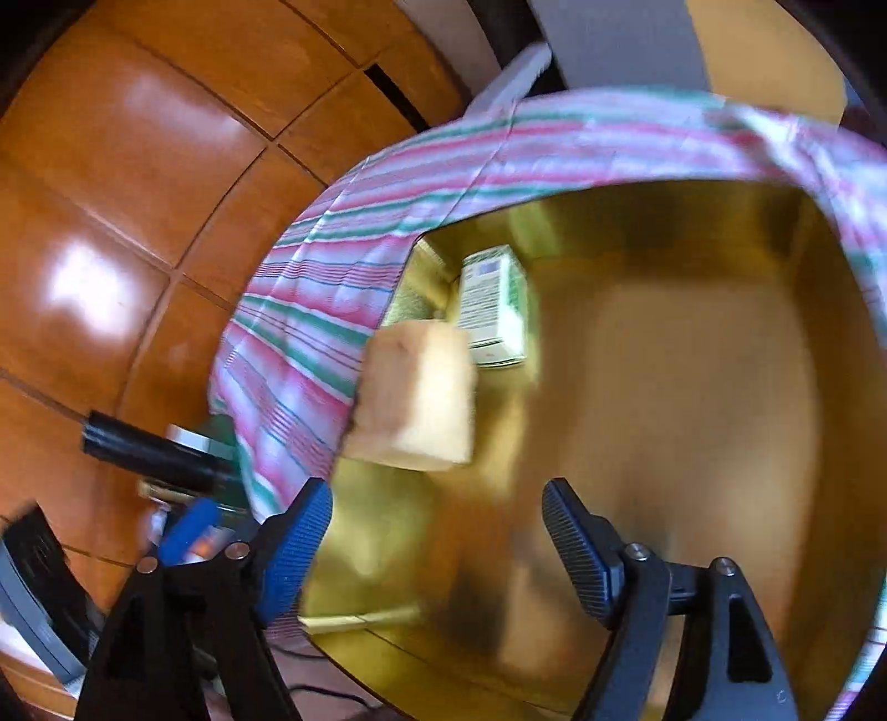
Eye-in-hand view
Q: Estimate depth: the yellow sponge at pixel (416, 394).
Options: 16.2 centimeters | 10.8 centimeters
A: 16.2 centimeters
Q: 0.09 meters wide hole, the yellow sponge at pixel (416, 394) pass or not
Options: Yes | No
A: Yes
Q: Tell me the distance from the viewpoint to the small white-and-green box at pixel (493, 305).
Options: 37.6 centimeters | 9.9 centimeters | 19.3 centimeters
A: 19.3 centimeters
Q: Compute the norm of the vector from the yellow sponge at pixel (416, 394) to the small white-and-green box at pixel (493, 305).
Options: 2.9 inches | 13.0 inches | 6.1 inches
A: 2.9 inches
